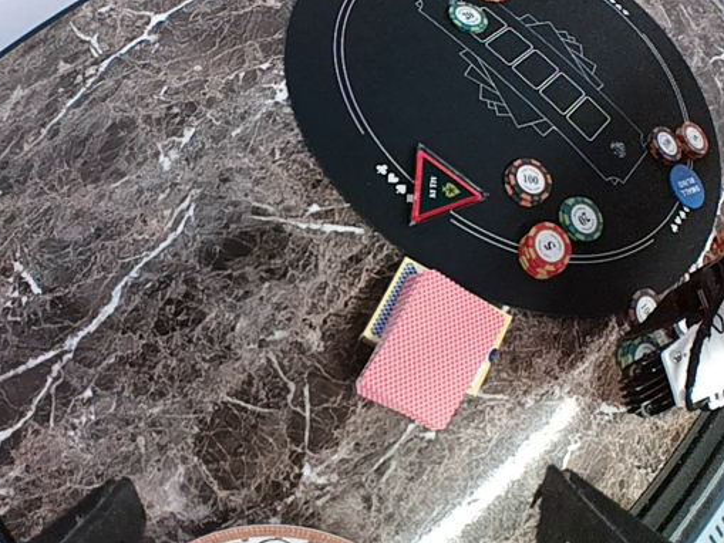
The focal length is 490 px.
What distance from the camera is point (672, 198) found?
1.360 feet

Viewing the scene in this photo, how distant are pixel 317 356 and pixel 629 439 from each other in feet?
0.870

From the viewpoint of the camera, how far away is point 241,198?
36.3 cm

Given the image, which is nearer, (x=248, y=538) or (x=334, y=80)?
(x=248, y=538)

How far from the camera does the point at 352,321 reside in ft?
1.142

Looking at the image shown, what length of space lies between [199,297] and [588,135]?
1.223 feet

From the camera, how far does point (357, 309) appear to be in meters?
0.351

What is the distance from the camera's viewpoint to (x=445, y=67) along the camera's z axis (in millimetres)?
419

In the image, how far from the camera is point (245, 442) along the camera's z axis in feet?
1.038

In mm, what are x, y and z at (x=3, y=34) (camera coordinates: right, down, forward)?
(-380, -251, 378)

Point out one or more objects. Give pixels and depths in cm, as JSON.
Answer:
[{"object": "cards", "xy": [435, 351], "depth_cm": 31.3}]

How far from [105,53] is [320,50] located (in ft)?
0.680

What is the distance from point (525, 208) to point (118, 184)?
33.3 cm

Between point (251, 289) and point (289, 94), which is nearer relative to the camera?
point (251, 289)

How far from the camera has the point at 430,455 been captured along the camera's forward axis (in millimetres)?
329

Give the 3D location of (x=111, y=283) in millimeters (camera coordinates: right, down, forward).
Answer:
(-187, 10, 333)

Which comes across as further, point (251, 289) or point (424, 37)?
point (424, 37)

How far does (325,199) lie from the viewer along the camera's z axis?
371 mm
